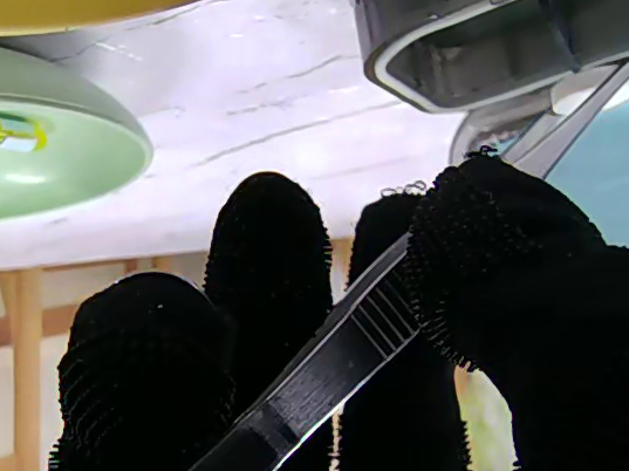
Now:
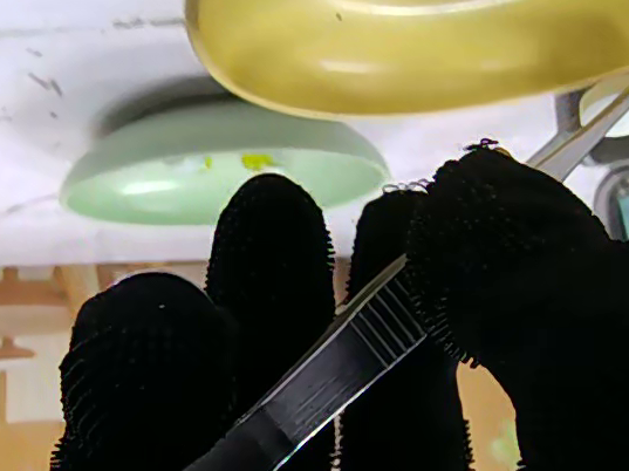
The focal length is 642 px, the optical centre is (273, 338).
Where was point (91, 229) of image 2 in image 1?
out of view
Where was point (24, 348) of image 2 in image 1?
out of view
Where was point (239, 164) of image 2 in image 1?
out of view
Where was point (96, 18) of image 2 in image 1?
out of view
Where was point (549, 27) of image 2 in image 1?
out of view
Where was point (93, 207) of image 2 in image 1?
out of view
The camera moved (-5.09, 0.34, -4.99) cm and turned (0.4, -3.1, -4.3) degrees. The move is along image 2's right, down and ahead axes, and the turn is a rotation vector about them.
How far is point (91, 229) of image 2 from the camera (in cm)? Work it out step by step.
Same point in image 1: out of view, so can't triangulate
Estimated depth ≈ 31.9 cm
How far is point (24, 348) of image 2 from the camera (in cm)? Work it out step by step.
Same point in image 1: out of view, so can't triangulate
Estimated depth ≈ 49.5 cm
